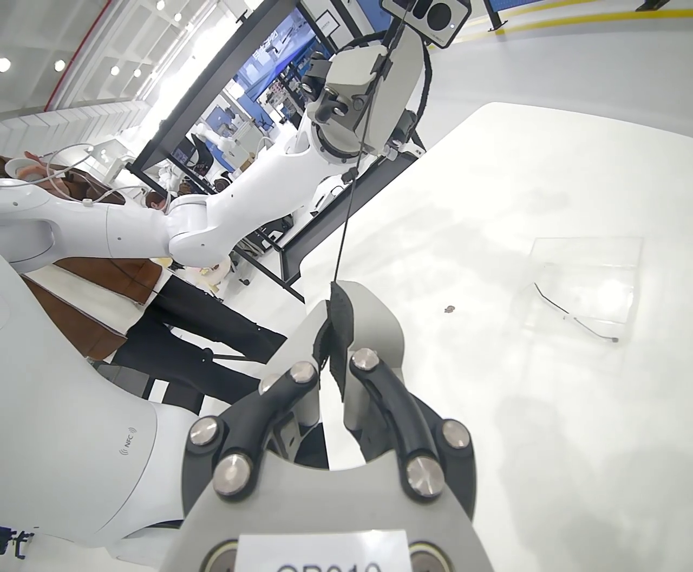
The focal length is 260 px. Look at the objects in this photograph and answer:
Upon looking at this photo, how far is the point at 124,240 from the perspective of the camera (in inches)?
15.68

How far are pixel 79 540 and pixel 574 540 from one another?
1.747 feet

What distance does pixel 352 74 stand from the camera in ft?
0.475

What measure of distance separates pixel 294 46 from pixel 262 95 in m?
0.769

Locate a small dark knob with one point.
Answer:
(352,174)

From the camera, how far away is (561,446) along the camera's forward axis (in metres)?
0.206

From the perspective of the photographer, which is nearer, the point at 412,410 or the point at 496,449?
the point at 412,410

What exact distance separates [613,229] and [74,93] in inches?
223.68

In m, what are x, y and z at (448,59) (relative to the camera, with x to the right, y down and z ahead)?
(0.951, -1.906, 2.129)

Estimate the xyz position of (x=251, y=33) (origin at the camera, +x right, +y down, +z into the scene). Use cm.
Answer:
(-26.8, -76.3, 75.9)

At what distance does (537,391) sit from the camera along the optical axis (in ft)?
0.787

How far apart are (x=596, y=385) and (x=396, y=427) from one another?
0.866 feet

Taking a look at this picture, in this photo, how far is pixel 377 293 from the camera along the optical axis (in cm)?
46.2

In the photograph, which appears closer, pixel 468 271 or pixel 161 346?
pixel 468 271

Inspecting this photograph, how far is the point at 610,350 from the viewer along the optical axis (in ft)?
0.715

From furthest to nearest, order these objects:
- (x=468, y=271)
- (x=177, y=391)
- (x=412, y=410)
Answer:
(x=177, y=391), (x=468, y=271), (x=412, y=410)

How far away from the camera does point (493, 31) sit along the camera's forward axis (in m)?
1.901

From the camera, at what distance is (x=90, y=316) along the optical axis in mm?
660
